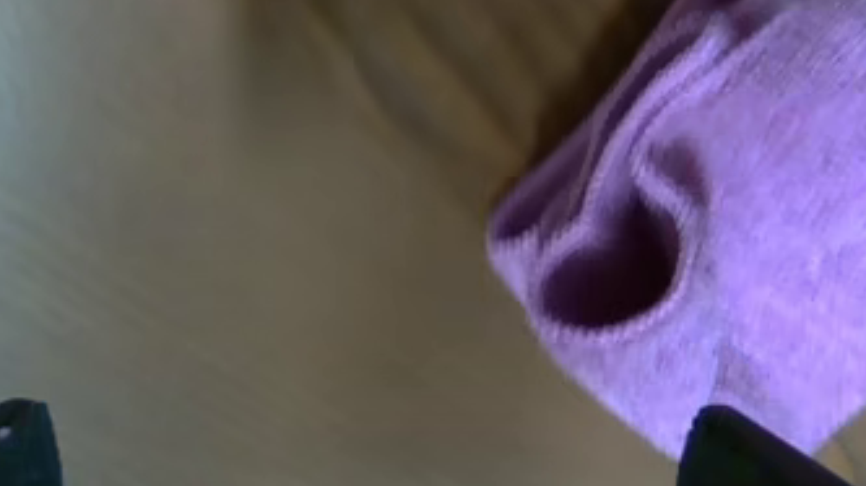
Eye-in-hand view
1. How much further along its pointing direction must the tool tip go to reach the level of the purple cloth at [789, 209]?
10.4 centimetres.
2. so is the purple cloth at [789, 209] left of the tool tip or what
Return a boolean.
False
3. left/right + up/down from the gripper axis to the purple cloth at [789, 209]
10.3 centimetres to the right / 3.0 centimetres down.
